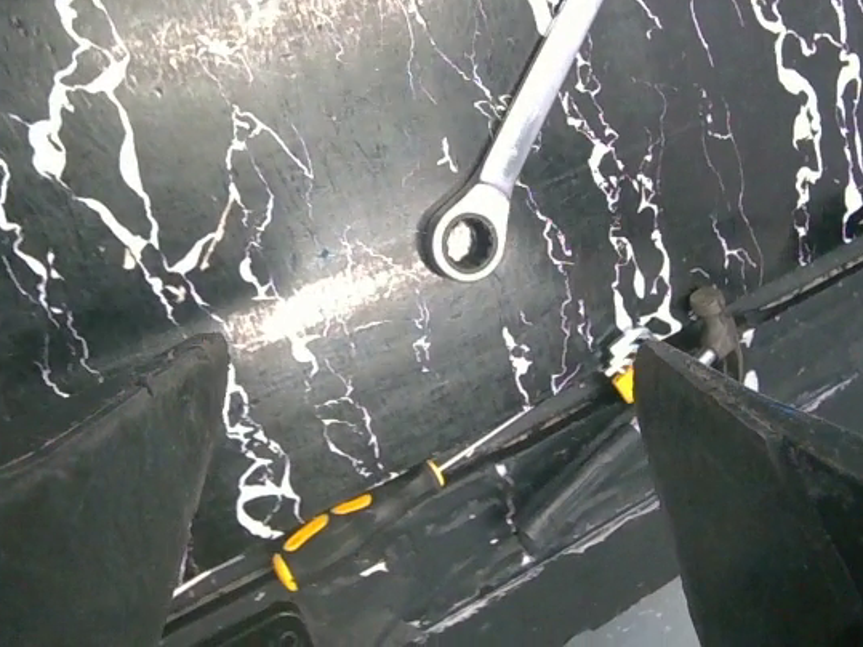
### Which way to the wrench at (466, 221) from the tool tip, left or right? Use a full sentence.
The lateral correction needed for the wrench at (466, 221) is to the right.

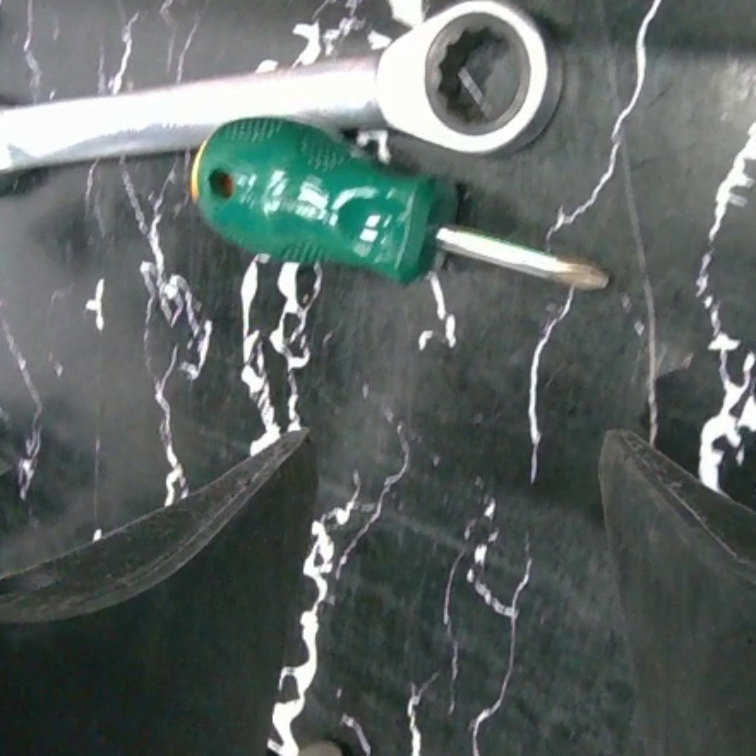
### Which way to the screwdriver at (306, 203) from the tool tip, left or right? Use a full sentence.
The lateral correction needed for the screwdriver at (306, 203) is to the left.

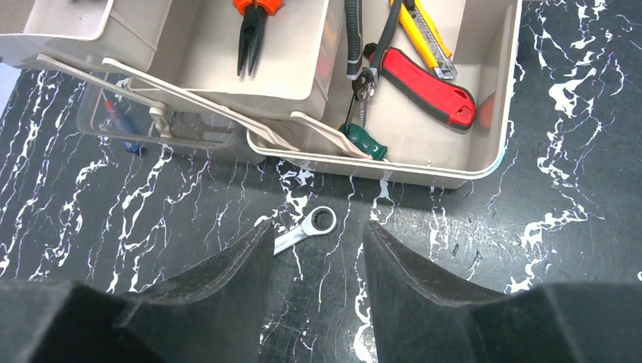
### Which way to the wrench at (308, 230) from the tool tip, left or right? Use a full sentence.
The lateral correction needed for the wrench at (308, 230) is to the left.

